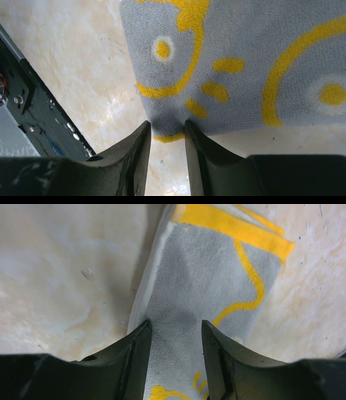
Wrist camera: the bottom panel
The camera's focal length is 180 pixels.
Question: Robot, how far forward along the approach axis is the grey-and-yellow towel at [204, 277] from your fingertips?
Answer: roughly 1.4 inches

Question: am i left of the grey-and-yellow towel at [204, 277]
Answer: yes

